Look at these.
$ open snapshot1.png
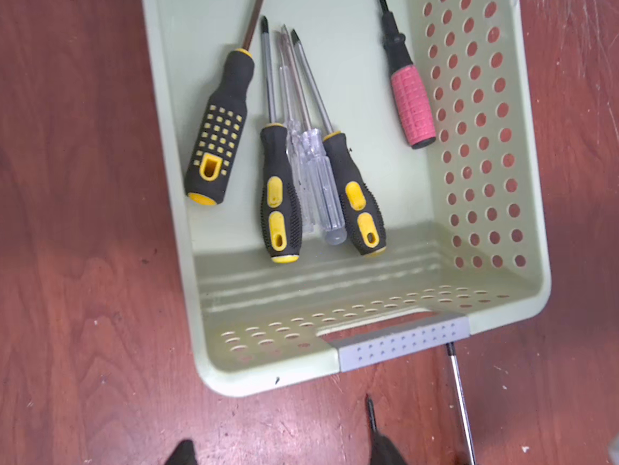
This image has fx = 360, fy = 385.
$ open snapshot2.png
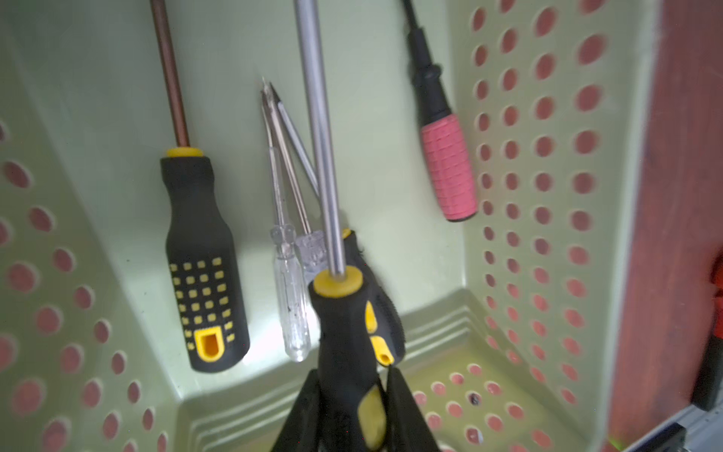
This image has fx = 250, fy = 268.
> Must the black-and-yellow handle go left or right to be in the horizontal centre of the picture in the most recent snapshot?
right
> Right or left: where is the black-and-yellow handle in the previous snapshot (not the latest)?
left
